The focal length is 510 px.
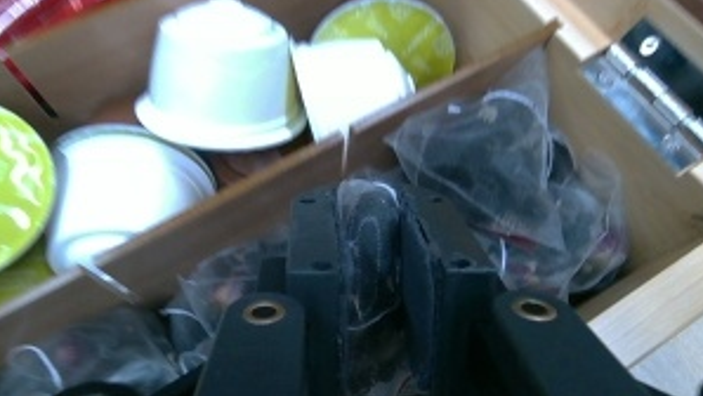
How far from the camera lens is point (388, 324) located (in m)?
0.099

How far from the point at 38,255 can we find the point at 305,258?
0.095m

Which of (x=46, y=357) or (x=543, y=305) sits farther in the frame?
(x=46, y=357)

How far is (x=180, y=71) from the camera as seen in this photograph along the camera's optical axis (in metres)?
0.140

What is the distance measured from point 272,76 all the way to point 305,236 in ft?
0.239

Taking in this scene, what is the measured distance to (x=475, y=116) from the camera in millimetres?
132

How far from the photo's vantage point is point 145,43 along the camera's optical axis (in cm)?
15.6

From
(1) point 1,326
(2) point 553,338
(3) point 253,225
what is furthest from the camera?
(3) point 253,225

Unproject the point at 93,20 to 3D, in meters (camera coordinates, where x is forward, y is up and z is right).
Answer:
(0.142, 0.051, -0.074)

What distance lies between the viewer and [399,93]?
0.154m

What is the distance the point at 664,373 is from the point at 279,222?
0.487 feet

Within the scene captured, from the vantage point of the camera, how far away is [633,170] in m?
0.144

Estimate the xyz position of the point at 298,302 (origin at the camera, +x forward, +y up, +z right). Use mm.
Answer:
(73, -15, -8)

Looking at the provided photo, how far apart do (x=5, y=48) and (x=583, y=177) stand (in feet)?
0.555

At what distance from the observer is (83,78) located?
0.154 metres

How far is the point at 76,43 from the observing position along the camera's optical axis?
0.473 feet

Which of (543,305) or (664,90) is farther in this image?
(664,90)
